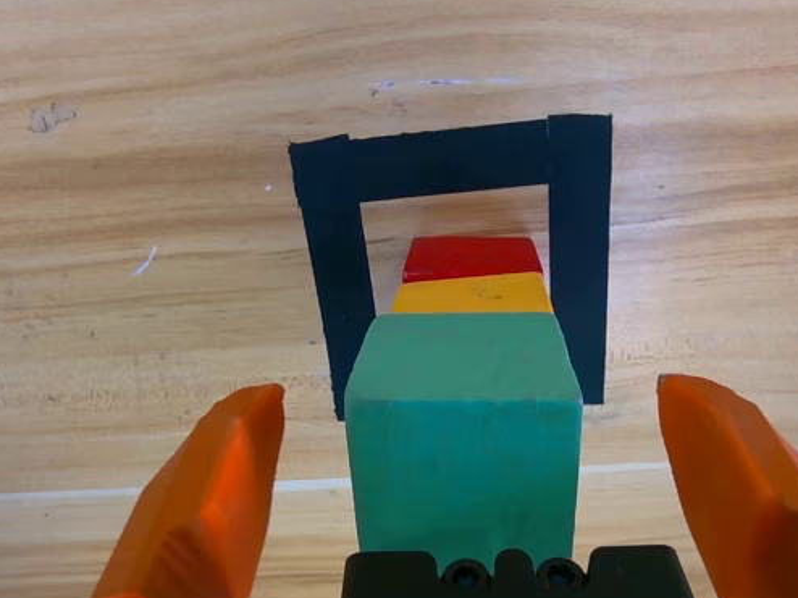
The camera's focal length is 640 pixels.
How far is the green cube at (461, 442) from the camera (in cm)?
11.1
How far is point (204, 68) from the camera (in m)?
0.20
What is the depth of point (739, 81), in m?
0.19
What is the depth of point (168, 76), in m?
0.20
